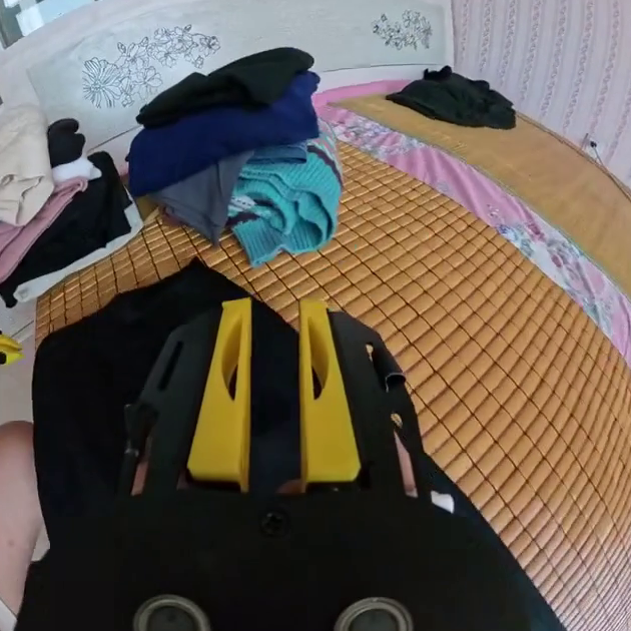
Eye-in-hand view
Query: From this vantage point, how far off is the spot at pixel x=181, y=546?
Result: 0.038 m
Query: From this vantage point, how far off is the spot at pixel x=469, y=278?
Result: 0.441 m
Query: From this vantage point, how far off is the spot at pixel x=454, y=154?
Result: 0.700 m
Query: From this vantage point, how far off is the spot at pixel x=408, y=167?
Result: 0.646 m
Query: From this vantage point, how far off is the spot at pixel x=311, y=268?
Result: 0.448 m
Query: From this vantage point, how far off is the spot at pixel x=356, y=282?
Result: 0.434 m
